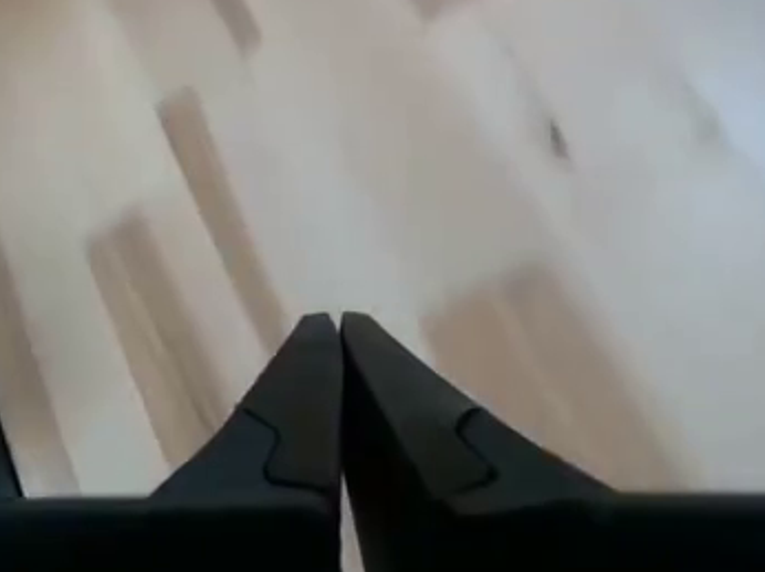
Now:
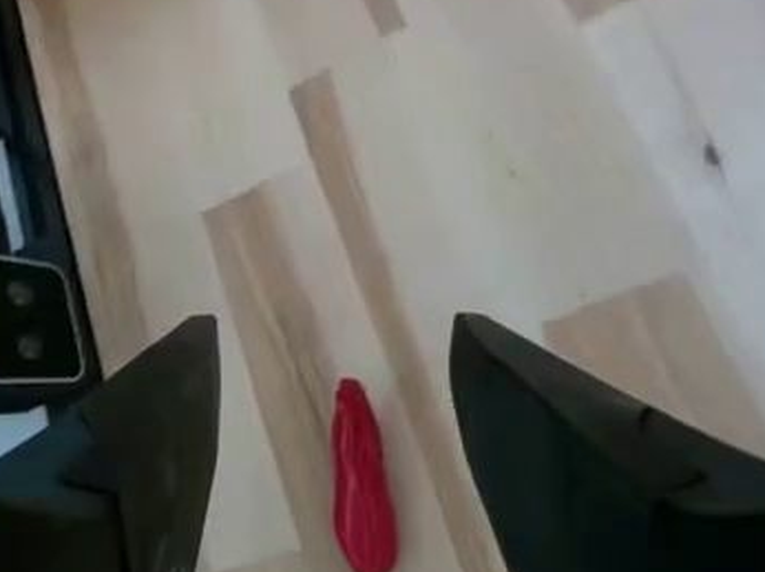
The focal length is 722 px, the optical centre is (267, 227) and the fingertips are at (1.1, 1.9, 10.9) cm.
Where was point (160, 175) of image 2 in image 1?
[37, 208]
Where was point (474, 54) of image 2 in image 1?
[329, 60]
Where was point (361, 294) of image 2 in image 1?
[244, 309]
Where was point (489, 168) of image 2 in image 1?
[354, 172]
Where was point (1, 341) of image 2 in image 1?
out of view
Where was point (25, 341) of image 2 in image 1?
out of view
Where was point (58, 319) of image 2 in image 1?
out of view
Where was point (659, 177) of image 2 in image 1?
[511, 164]
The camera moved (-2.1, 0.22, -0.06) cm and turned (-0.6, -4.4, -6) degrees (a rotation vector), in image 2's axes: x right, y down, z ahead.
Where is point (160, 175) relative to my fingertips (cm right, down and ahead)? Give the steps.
Same point in image 1: (37, 208)
Lens distortion: small
With the camera's turn undone = (37, 208) rotated by (0.6, 4.4, 6) degrees = (100, 180)
Shift in x = 100 − 160 = -60 px
Pixels from centre = 100 − 267 = -167 px
Depth = (focal length × move right − pixels from centre × move ahead) ÷ shift = (722 × (-2.1) − (-167) × (-0.06)) ÷ (-60) = (-1516.2 − 10.02) ÷ (-60) = -1526.22 ÷ (-60) = 25.4 cm
Right of the camera = (x − centre x) × depth ÷ focal length = (160 − 267) × 25.4 ÷ 722 = -3.8 cm
Down from the camera = (y − centre y) × depth ÷ focal length = (175 − 227) × 25.4 ÷ 722 = -1.8 cm
Offset = (right, down, depth) − fingertips = (-3.8, -1.8, 25.4) − (1.1, 1.9, 10.9) = (-4.9, -3.7, 14.5) cm
Would closing now pinch that exact spot? no
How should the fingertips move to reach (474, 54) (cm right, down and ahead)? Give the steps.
Same point in image 1: (329, 60)
Lens distortion: small
With the camera's turn undone = (329, 60) rotated by (0.6, 4.4, 6) degrees = (403, 61)
Shift in x = 403 − 474 = -71 px
Pixels from centre = 403 − 267 = 136 px
Depth = (focal length × move right − pixels from centre × move ahead) ÷ shift = (722 × (-2.1) − 136 × (-0.06)) ÷ (-71) = (-1516.2 − (-8.16)) ÷ (-71) = -1508.04 ÷ (-71) = 21.2 cm
Right of the camera = (x − centre x) × depth ÷ focal length = (474 − 267) × 21.2 ÷ 722 = 6.1 cm
Down from the camera = (y − centre y) × depth ÷ focal length = (54 − 227) × 21.2 ÷ 722 = -5.1 cm
Offset = (right, down, depth) − fingertips = (6.1, -5.1, 21.2) − (1.1, 1.9, 10.9) = (5.0, -7.0, 10.3) cm
Would closing now pinch that exact spot? no
